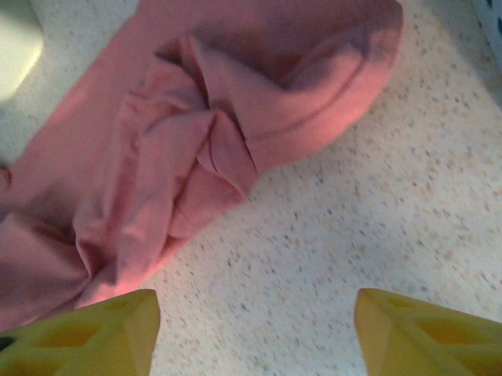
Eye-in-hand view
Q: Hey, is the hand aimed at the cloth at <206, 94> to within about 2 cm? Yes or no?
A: No
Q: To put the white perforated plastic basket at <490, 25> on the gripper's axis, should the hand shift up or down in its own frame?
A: up
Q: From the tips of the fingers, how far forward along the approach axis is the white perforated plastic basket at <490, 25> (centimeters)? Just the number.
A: 9.8
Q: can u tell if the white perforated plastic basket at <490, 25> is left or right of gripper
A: right
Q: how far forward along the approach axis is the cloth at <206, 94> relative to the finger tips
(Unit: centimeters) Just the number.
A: 14.0
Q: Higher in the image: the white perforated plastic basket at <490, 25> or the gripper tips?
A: The white perforated plastic basket at <490, 25>
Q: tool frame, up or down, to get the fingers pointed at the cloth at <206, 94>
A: up
